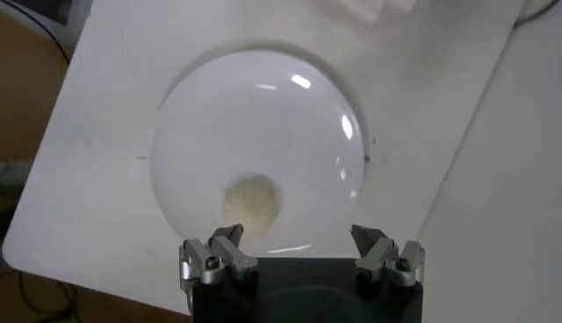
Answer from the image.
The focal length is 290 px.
Q1. How much distance separates the camera from point (x=111, y=115) (centimetres)?
A1. ~38.3 centimetres.

Q2. Camera-to-point (x=162, y=216) range (centimetres)?
A2. ~41.2 centimetres.

Q3. Which would the camera see as farther away: point (x=249, y=155) or point (x=25, y=57)?
A3. Point (x=25, y=57).

